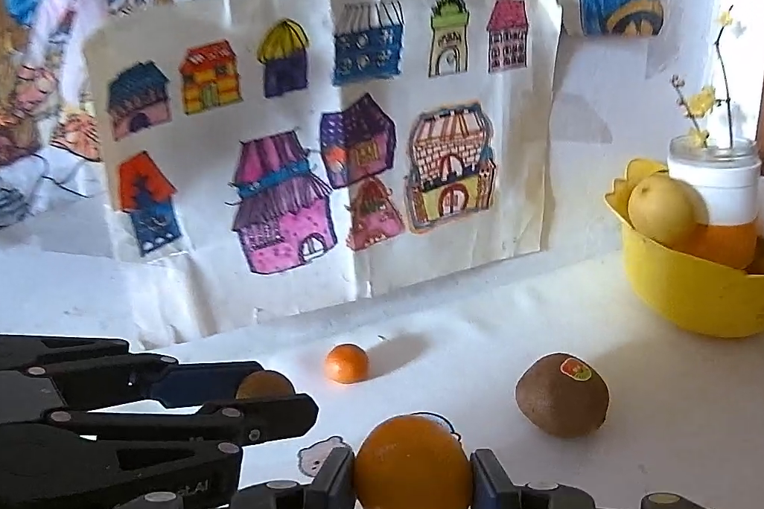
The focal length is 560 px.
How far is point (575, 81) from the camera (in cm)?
44.3
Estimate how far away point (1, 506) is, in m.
0.106
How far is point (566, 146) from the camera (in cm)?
47.9
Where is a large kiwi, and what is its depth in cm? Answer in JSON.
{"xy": [561, 393], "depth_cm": 36.0}
